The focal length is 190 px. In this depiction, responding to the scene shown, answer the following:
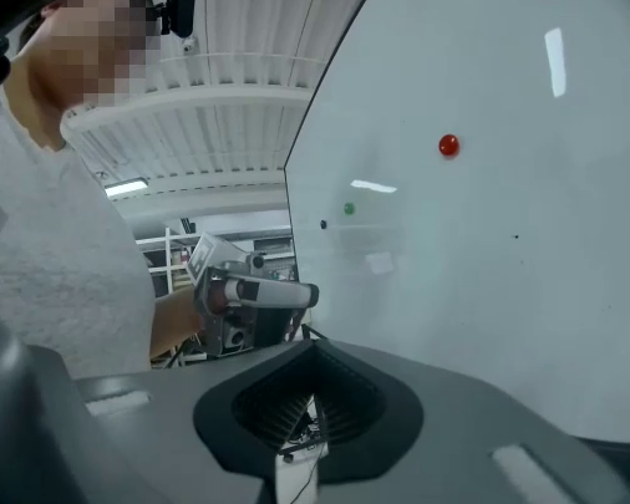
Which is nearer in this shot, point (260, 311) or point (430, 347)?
point (260, 311)

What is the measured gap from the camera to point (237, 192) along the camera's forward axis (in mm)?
2970

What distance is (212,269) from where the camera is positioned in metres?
0.213

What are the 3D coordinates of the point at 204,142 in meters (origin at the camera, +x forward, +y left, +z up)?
(1.982, 1.391, 1.376)

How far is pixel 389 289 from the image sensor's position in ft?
1.176

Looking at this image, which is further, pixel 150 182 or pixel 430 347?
pixel 150 182

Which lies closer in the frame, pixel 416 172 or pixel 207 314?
pixel 207 314

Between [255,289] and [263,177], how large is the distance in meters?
3.108

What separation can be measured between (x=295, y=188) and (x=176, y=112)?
1.846m

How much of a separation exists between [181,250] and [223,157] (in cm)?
147.9

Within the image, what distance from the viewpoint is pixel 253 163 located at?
2671 millimetres

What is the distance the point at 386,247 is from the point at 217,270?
299 millimetres

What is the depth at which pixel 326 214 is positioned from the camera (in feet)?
1.930

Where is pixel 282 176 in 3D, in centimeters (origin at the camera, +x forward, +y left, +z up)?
(301.3, 55.8, 127.8)

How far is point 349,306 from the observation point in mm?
508

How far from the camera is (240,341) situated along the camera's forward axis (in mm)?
219

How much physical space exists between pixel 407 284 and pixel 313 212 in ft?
1.538

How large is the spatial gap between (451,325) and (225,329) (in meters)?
0.311

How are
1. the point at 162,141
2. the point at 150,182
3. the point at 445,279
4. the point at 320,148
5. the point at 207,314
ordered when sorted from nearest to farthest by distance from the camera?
the point at 207,314
the point at 445,279
the point at 320,148
the point at 162,141
the point at 150,182

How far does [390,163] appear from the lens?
1.052 ft

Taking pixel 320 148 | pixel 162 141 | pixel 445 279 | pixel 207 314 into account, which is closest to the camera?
pixel 207 314

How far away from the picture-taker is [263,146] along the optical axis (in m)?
2.342

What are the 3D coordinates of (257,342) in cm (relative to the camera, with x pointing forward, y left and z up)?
(22.8, 7.7, -12.0)
